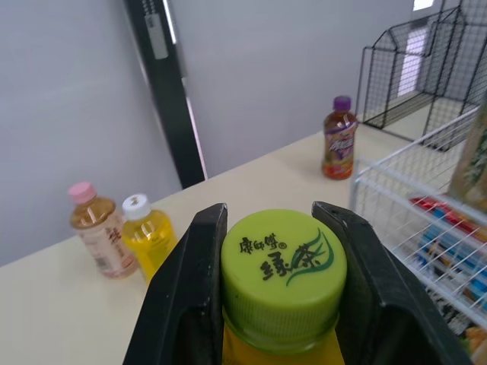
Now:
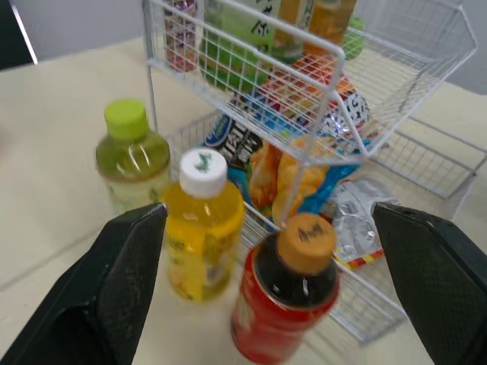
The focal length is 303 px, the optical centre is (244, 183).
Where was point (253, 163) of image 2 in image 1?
[474, 340]
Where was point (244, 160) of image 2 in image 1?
[456, 333]
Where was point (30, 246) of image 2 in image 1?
out of view
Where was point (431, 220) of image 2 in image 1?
on the gripper
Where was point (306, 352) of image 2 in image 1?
out of view
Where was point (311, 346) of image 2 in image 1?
out of view
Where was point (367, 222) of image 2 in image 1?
out of view
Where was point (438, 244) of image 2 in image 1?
on the gripper
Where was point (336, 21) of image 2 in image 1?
out of view
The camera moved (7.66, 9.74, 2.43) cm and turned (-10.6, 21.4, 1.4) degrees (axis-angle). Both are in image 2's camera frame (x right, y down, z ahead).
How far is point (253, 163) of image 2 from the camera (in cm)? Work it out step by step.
In image 1: (474, 340)
Lens distortion: small
With the camera's turn undone = (474, 340) rotated by (10.6, -21.4, -1.4) degrees = (323, 252)
Disparity in y = 252 - 163 = 89 px
Pixels from centre = 252 - 183 = 69 px
Depth = (focal length * move down - pixels from centre * move ahead) / disparity = (303 * 9.74 - 69 * 2.43) / 89 = (2951.22 - 167.67) / 89 = 2783.55 / 89 = 31.3 cm
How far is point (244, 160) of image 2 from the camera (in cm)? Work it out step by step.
In image 1: (456, 333)
Lens distortion: small
With the camera's turn undone = (456, 333) rotated by (10.6, -21.4, -1.4) degrees = (312, 248)
Disparity in y = 248 - 160 = 88 px
Pixels from centre = 248 - 183 = 65 px
Depth = (focal length * move down - pixels from centre * move ahead) / disparity = (303 * 9.74 - 65 * 2.43) / 88 = (2951.22 - 157.95) / 88 = 2793.27 / 88 = 31.7 cm
